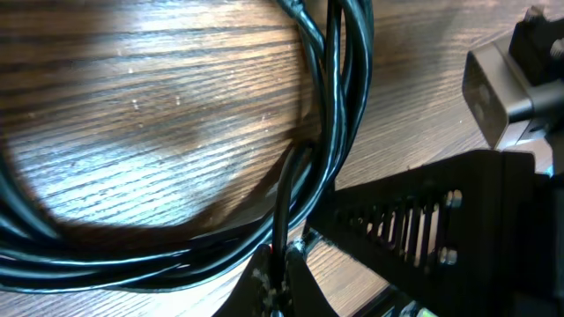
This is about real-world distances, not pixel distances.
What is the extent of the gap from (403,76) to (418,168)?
0.063 m

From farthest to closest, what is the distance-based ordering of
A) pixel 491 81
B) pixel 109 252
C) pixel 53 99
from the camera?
1. pixel 491 81
2. pixel 109 252
3. pixel 53 99

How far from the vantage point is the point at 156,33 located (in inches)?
3.17

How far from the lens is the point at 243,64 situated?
10.1cm

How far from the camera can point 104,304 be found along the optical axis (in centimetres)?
11.6

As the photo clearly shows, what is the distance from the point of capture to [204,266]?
4.92 inches

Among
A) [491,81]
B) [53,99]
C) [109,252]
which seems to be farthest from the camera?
[491,81]

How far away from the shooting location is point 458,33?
0.170 meters

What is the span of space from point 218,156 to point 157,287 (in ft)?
0.195

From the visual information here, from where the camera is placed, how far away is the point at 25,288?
88mm

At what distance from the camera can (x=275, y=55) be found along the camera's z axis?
0.106 meters

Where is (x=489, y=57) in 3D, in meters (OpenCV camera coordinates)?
(0.094, -0.046, 0.129)

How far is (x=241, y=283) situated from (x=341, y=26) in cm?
10.3

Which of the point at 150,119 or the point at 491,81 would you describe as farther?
the point at 491,81

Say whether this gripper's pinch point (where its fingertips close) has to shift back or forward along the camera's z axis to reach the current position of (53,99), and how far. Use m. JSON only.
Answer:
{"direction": "back", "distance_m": 0.021}

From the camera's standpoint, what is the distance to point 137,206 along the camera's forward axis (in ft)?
0.340

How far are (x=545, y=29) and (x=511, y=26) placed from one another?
0.117 m

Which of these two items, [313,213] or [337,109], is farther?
[313,213]

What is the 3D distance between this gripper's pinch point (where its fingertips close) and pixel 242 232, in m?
0.042

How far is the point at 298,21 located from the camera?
4.00 inches

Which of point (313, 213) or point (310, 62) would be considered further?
point (313, 213)

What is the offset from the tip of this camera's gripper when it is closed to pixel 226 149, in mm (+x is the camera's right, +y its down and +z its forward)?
(-21, -38, 19)

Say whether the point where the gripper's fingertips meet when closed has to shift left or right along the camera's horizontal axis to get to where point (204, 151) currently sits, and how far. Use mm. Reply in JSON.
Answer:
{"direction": "left", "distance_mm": 29}

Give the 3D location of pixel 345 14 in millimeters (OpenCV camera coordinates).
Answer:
(23, -54, 106)

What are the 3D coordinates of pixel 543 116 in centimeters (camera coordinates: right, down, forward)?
(10.9, -1.8, 11.9)

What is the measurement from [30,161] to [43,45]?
0.105 feet

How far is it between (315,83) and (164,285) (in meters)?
0.104
